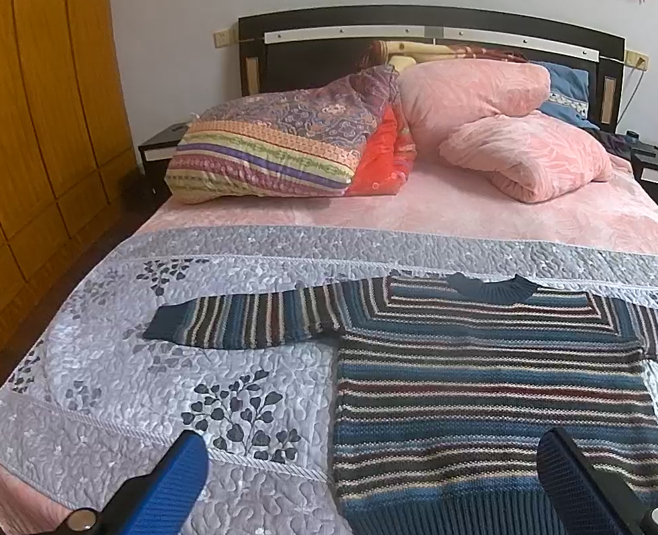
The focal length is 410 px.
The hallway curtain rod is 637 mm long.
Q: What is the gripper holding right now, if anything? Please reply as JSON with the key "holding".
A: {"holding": null}
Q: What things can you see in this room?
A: I can see a bed with a dark headboard, pink and patterned pillows, a grey floral quilt, a striped sweater, bedside tables and a wooden wardrobe.
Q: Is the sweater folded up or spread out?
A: Spread out flat
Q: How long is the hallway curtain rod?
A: The hallway curtain rod is 637 mm long.
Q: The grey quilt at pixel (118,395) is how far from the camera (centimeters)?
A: 61
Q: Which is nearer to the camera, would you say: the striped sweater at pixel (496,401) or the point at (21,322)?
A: striped sweater at pixel (496,401)
